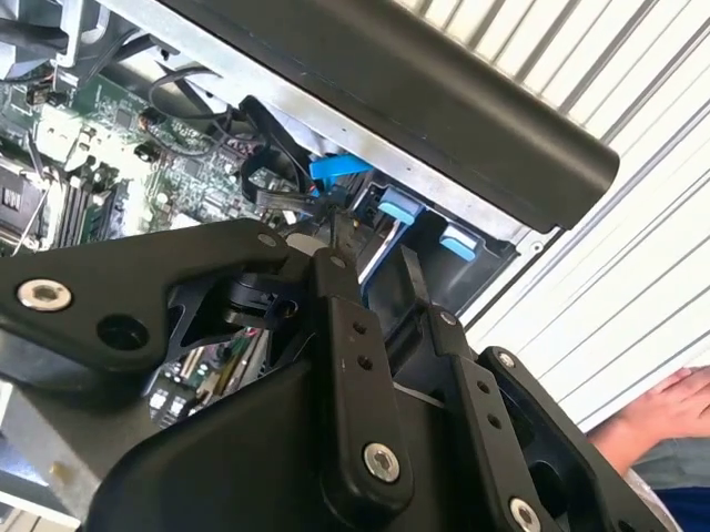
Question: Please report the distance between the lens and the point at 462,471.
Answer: 3.1 inches

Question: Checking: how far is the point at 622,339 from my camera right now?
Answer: 15.5 inches

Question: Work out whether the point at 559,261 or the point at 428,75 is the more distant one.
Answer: the point at 559,261

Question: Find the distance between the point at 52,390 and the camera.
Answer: 2.6 inches

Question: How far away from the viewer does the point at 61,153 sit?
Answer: 13.7 inches

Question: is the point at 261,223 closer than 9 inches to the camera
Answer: yes

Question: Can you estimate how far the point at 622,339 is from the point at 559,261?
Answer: 4.2 inches

